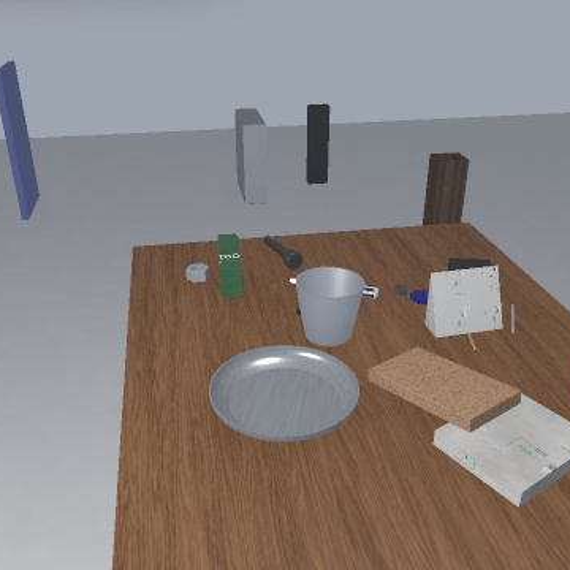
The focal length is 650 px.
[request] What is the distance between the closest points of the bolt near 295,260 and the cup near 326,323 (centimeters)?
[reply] 15.8 centimetres.
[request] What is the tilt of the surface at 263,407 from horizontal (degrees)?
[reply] 0°.
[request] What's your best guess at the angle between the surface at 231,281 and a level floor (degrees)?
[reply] 90°.
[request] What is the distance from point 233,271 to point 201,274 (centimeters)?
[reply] 8.3 centimetres.
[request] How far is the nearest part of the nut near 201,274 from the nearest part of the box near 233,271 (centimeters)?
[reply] 1.7 centimetres.
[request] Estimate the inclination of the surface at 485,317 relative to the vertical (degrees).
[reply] 24°.
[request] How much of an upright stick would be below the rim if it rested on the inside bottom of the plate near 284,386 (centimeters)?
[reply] 1.9 centimetres.
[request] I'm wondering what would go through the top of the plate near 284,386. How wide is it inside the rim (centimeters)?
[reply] 16.8 centimetres.
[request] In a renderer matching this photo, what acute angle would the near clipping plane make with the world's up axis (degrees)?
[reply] 28°.
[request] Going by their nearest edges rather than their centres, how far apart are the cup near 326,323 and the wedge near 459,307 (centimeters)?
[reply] 9.4 centimetres.
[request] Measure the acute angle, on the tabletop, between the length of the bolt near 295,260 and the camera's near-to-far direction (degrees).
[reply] 28°.
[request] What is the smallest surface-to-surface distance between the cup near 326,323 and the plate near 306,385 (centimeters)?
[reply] 3.9 centimetres.
